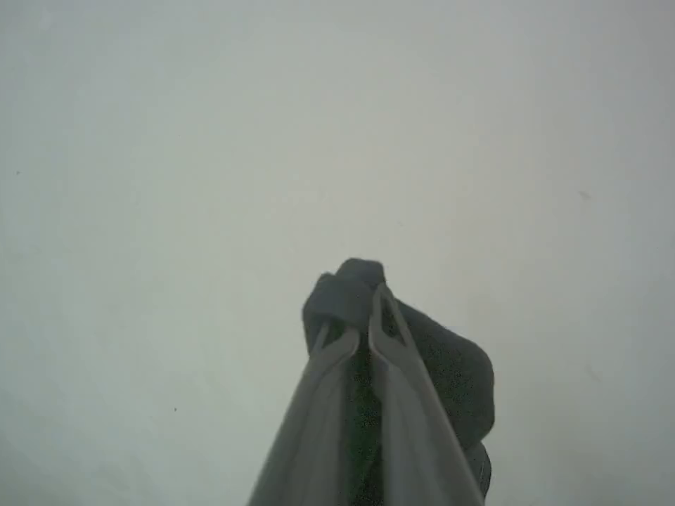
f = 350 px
1. Estimate depth: the spot at (499,70).
Approximately 34.9 cm.
2. Checking: how far is the spot at (92,263) from my camera right now?
56.9 cm or so.
3. Given the spot at (506,419) and the spot at (192,429), return the one farther from the camera.
The spot at (192,429) is deeper.
4. Who's farther from the camera here, the spot at (16,412) or the spot at (216,110)?
I think the spot at (16,412).
5. What's the distance between the spot at (92,263) and the spot at (506,419)?
I'd say 63.9 cm.
6. Find the distance between the spot at (117,99) and the camera.
I'd estimate 47.6 cm.
